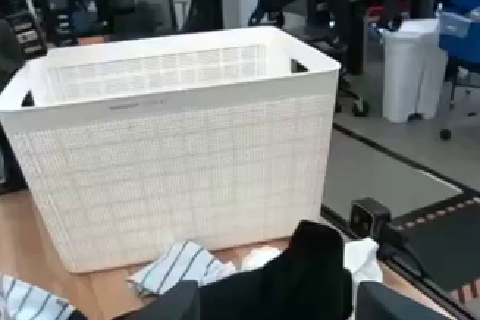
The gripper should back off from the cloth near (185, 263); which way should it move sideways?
right

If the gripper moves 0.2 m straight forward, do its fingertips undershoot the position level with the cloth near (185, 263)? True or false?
True.

